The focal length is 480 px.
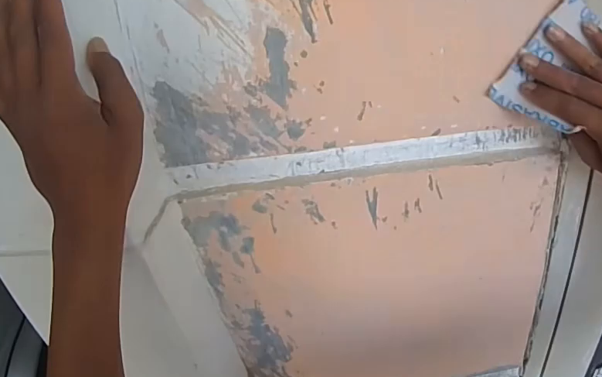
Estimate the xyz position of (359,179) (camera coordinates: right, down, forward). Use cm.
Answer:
(4.5, -0.7, 36.2)

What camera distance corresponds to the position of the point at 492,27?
290 mm

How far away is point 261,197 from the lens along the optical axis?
371 mm

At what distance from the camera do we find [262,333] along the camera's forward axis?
1.520 ft

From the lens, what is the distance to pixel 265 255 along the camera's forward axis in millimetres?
405

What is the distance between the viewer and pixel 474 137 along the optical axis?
354mm

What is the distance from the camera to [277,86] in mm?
322

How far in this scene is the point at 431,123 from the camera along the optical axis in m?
0.333

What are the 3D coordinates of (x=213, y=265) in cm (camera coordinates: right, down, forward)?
(-7.8, 6.8, 41.3)

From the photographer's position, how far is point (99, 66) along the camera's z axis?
251mm

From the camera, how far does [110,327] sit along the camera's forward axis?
255mm
